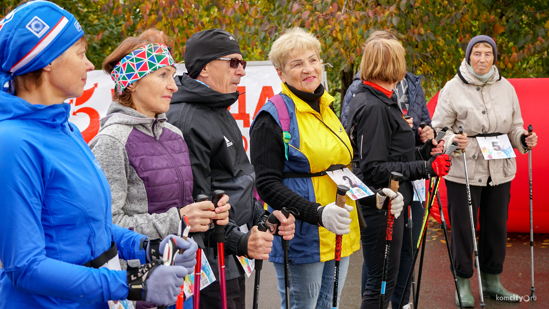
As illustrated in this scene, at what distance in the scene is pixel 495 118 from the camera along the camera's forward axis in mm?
3982

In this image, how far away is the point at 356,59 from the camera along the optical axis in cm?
655

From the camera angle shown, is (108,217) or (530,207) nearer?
(108,217)

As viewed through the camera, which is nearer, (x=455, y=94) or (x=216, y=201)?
(x=216, y=201)

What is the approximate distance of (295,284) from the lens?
264cm

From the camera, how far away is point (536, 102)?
5.52m

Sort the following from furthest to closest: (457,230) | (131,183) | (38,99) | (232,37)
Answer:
(457,230) > (232,37) > (131,183) > (38,99)

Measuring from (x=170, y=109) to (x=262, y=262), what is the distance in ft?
2.87

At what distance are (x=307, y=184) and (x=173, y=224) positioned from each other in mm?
903

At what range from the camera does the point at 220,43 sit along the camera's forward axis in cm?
242

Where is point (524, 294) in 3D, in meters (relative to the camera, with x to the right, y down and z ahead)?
(2.29, 1.29, 4.25)

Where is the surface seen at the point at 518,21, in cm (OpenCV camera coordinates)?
(351, -191, 667)

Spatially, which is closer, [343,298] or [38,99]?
[38,99]

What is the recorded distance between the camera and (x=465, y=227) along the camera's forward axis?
156 inches

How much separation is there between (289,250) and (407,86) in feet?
6.62

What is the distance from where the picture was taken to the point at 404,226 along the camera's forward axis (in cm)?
347

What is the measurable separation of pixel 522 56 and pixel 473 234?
3700mm

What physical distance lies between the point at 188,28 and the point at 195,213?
6.45 metres

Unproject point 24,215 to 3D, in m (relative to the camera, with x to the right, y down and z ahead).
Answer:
(-0.69, 0.17, 1.28)

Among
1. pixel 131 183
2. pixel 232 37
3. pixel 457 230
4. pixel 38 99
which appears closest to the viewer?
pixel 38 99

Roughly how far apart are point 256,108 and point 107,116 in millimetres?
3806

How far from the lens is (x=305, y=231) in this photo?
2.61 metres

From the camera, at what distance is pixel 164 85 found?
2.07 metres
